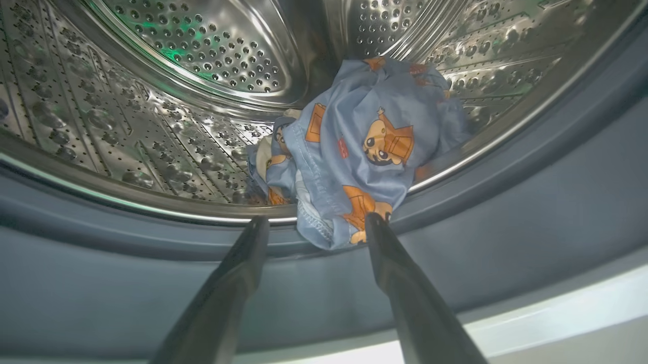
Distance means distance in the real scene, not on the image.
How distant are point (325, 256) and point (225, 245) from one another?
2.52 inches

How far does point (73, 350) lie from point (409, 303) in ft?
0.41

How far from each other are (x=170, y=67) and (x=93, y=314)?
326 millimetres

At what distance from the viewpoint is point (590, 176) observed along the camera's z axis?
0.10m

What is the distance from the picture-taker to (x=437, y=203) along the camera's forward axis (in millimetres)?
155

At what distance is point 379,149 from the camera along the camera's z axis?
7.44 inches

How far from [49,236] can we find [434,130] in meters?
0.24

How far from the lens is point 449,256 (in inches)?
5.24

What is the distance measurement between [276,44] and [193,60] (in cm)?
11.8

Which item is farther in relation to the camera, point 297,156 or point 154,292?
point 297,156

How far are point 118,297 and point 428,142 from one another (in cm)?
21.0

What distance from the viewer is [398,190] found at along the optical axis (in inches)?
6.49

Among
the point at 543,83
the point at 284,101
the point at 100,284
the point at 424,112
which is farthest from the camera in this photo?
the point at 284,101

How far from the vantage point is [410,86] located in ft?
0.68

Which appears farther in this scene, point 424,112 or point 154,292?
point 424,112

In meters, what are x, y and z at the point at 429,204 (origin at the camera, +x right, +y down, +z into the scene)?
(0.069, 0.019, 0.158)

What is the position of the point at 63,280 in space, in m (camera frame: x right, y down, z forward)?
(-0.110, 0.046, 0.100)

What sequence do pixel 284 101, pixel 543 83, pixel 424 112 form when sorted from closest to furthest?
1. pixel 543 83
2. pixel 424 112
3. pixel 284 101

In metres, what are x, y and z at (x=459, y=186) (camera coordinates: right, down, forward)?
(0.086, 0.008, 0.152)

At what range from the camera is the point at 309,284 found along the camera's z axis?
13.7 cm

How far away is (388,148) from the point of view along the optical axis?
18.9 cm

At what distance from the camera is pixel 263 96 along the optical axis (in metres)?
0.40
